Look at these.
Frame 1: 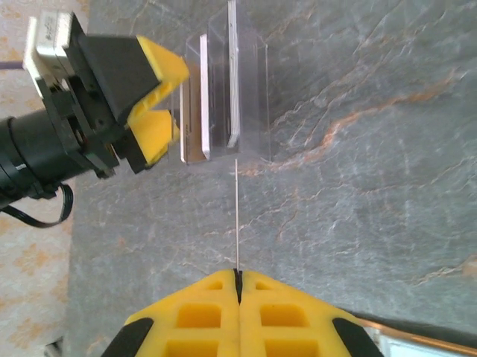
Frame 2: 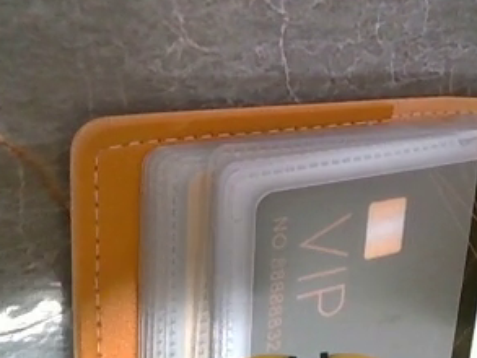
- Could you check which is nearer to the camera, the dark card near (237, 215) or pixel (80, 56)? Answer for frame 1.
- Pixel (80, 56)
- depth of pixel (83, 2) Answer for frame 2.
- About 93 mm
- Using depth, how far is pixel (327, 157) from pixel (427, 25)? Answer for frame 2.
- About 35 mm
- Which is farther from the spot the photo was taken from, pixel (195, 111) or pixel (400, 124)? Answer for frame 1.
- Pixel (195, 111)
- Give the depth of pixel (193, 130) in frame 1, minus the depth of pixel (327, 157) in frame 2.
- 103 mm
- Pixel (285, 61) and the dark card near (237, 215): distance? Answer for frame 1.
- About 136 mm
